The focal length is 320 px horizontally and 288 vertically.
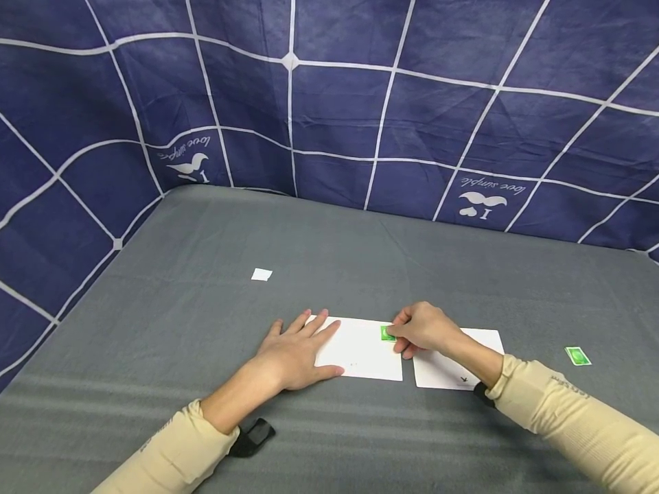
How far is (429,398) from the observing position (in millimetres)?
410

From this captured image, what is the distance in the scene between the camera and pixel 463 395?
0.417 metres

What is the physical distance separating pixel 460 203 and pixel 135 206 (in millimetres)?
612

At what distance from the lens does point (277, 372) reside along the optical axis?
0.333m

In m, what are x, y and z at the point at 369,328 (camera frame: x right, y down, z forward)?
(0.060, 0.136, 0.473)

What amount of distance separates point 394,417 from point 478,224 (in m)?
0.459

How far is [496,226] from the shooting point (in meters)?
0.654

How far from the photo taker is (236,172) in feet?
2.254

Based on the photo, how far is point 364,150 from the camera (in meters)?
0.554

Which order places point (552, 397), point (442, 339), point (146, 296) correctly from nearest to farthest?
point (552, 397), point (442, 339), point (146, 296)

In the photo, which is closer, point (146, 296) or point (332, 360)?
point (332, 360)

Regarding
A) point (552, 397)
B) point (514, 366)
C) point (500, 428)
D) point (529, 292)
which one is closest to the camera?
point (552, 397)

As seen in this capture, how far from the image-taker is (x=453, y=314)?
0.501 metres

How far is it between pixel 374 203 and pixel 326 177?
0.120 metres

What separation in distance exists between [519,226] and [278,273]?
507mm

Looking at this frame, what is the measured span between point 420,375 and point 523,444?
0.468 feet

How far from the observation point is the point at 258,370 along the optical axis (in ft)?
1.081

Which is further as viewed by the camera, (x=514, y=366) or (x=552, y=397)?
(x=514, y=366)

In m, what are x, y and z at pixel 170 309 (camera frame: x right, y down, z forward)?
(-0.233, 0.101, 0.471)

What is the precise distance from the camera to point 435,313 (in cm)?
40.3

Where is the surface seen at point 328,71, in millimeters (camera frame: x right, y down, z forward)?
(-1, -283, 459)

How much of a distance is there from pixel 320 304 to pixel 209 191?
0.363 meters

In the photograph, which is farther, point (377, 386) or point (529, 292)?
point (529, 292)
